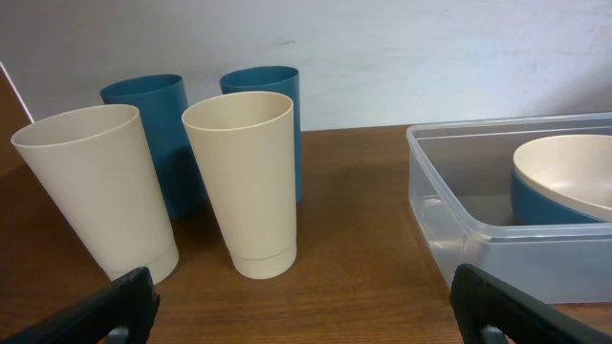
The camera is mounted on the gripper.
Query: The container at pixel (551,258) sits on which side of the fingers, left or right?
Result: Right
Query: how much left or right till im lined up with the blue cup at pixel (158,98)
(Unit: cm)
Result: 15.9 cm left
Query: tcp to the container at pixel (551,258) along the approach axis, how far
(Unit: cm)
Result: 10.3 cm
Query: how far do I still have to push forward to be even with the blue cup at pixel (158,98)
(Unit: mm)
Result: 259 mm
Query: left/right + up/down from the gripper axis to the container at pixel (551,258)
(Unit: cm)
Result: 17.9 cm right, 8.3 cm down
